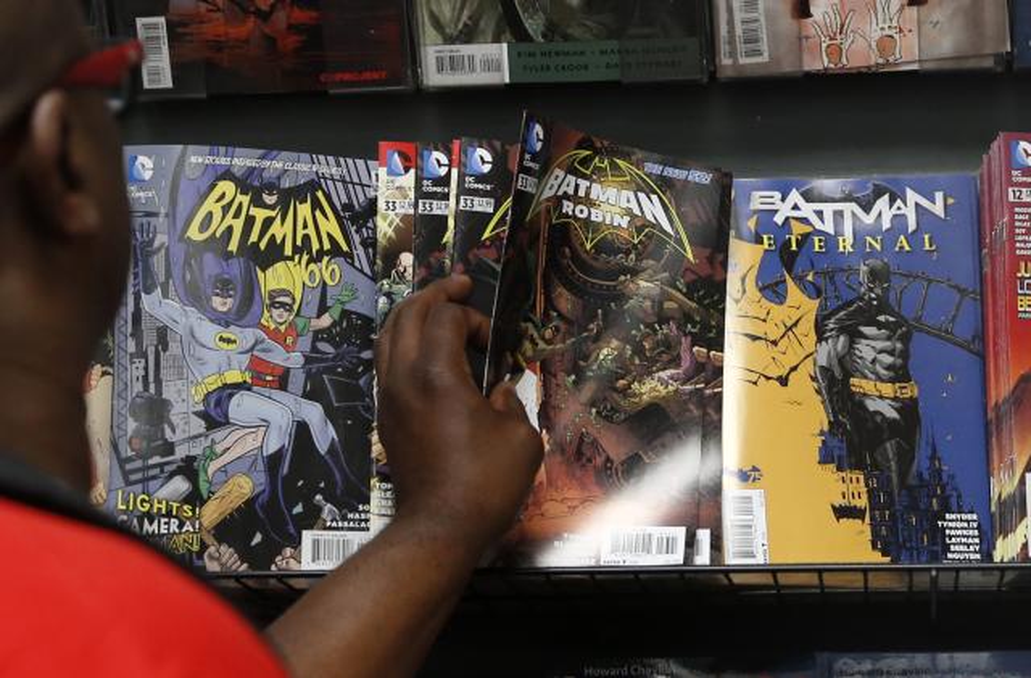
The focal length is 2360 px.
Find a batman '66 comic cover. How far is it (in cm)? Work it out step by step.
Position in the image: (245, 356)
Edges: (242, 566), (248, 150)
Size in pixels = √((248 − 242)² + (566 − 150)²) = 416 px
True size ≈ 26.1 cm
Distance = focal length × true size / size in pixels = 2360 × 26.1 / 416 = 148.1 cm
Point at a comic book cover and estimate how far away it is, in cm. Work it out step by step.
Position in the image: (617, 347)
Edges: (614, 144), (621, 562)
Size in pixels = √((621 − 614)² + (562 − 144)²) = 418 px
True size ≈ 25.4 cm
Distance = focal length × true size / size in pixels = 2360 × 25.4 / 418 = 143.4 cm
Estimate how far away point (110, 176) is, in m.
1.054
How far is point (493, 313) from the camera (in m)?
1.388
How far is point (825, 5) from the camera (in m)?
1.571
